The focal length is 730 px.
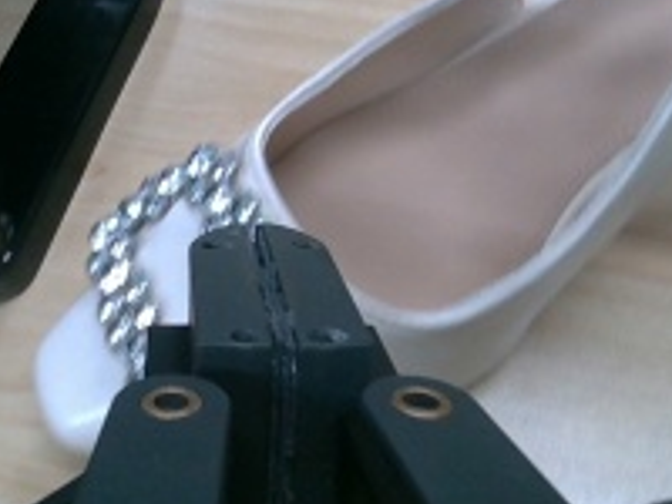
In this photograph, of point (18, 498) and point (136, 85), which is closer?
point (18, 498)

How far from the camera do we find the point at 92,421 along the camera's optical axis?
0.14 metres

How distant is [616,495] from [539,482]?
0.354 ft

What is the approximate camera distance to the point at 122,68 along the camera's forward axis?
22.4cm

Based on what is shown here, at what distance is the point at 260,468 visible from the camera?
3.13 inches

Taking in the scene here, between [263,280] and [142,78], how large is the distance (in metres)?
0.15

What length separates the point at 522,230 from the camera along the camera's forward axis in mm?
167

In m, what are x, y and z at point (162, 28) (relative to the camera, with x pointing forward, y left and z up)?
(0.236, 0.057, 0.074)

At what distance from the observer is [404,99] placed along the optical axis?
181 millimetres

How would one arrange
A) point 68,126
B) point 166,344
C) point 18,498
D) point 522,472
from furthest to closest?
point 68,126 > point 18,498 > point 166,344 > point 522,472

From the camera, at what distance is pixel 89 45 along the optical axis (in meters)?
0.22

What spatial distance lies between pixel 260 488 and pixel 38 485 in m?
0.11

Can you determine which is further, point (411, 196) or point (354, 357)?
point (411, 196)

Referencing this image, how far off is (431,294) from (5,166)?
0.412 ft

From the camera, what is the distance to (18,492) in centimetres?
16.6

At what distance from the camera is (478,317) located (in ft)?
0.45

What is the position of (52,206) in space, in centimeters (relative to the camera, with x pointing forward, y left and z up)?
(19.7, 8.1, 1.3)

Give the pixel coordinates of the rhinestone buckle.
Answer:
(156, 257)
